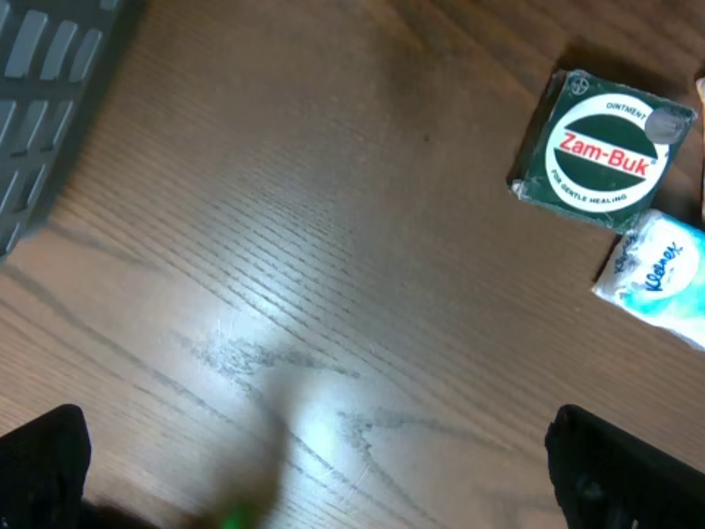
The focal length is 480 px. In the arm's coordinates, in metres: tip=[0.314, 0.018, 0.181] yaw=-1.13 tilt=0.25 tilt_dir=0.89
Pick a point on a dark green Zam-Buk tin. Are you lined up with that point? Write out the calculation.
Dark green Zam-Buk tin: at (598, 155)
Spot straight below the gripper: (347, 247)
Error right in the picture ≈ 0.121 m
Error up in the picture ≈ 0.056 m
Picture right, in the arm's axes = (cos(yaw), sin(yaw)) = (cos(-1.13), sin(-1.13)) = (0.427, -0.904)
Picture up, in the arm's axes = (-sin(yaw), cos(yaw)) = (0.904, 0.427)
Move = error right × picture right + error up × picture up = 0.121 × (0.427, -0.904) + 0.056 × (0.904, 0.427) = (0.102, -0.085) m
Goal = tip + move = (0.314, 0.018) + (0.102, -0.085) = (0.416, -0.067) m
Length of the move = √(0.102² + (-0.085)²) = 0.133 m
Lined up (within 0.02 m)? 0.133 ≥ 0.02, so no
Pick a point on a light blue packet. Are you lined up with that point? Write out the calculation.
Light blue packet: at (689, 281)
Spot straight below the gripper: (347, 247)
Error right in the picture ≈ 0.170 m
Error up in the picture ≈ -0.005 m
Picture right, in the arm's axes = (cos(yaw), sin(yaw)) = (cos(-1.13), sin(-1.13)) = (0.427, -0.904)
Picture up, in the arm's axes = (-sin(yaw), cos(yaw)) = (0.904, 0.427)
Move = error right × picture right + error up × picture up = 0.170 × (0.427, -0.904) + (-0.005) × (0.904, 0.427) = (0.068, -0.156) m
Goal = tip + move = (0.314, 0.018) + (0.068, -0.156) = (0.382, -0.138) m
Length of the move = √(0.068² + (-0.156)²) = 0.170 m
Lined up (within 0.02 m)? 0.170 ≥ 0.02, so no
